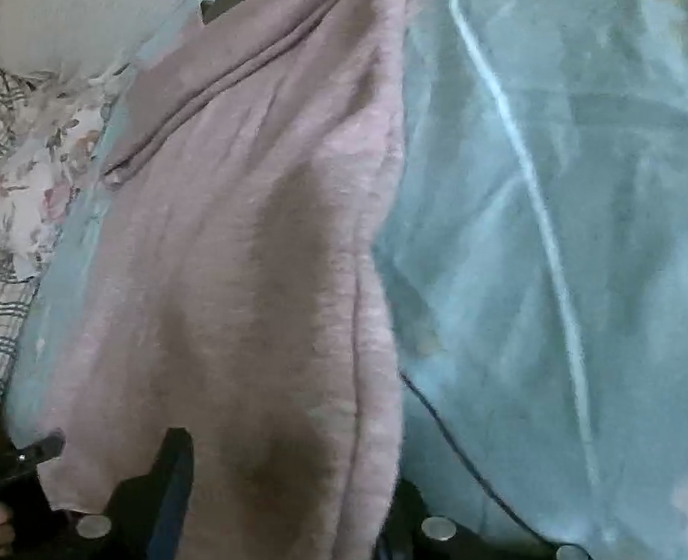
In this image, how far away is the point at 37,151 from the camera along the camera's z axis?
0.751 m

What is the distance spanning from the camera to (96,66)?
777 millimetres

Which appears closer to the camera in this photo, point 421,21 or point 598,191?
point 598,191

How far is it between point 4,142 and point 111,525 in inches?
41.86

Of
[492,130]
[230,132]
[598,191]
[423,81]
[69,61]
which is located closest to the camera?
[598,191]

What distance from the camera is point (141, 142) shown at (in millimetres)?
468

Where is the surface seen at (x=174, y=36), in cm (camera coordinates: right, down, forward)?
(-28.3, -44.7, 70.6)

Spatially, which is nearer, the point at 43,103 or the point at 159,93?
the point at 159,93

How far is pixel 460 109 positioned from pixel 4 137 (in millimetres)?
1027

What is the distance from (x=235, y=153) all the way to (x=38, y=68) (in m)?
0.824

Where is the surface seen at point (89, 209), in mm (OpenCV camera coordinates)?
(-415, -126, 674)

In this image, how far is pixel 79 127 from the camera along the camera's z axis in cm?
76.7

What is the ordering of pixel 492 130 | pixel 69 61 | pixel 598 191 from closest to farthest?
pixel 598 191 < pixel 492 130 < pixel 69 61

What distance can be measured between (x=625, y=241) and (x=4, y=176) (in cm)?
98.4

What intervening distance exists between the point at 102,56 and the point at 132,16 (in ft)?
0.439

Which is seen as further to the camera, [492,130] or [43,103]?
[43,103]

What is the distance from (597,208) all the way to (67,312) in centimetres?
63.1

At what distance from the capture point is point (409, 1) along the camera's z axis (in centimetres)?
24.4

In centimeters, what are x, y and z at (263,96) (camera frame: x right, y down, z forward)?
(-5.5, -13.7, 32.0)

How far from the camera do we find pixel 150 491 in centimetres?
8.3

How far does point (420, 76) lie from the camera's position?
208mm

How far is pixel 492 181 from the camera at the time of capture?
157 millimetres

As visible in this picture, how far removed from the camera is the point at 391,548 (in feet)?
0.255
